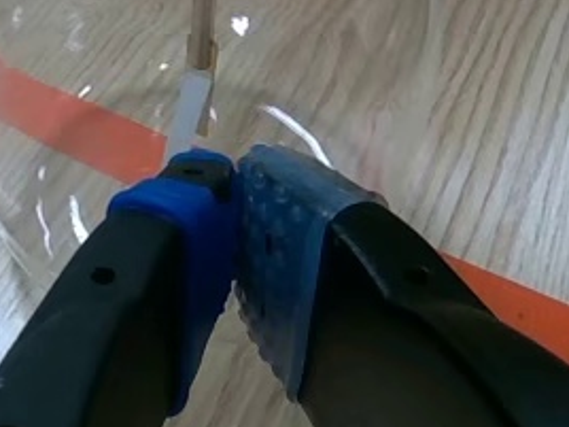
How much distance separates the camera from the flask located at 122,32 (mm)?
135 mm
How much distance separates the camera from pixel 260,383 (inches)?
7 in
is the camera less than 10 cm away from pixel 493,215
nope
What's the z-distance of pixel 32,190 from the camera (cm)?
19 cm
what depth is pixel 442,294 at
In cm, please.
10 cm
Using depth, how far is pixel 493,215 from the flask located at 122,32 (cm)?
12 cm
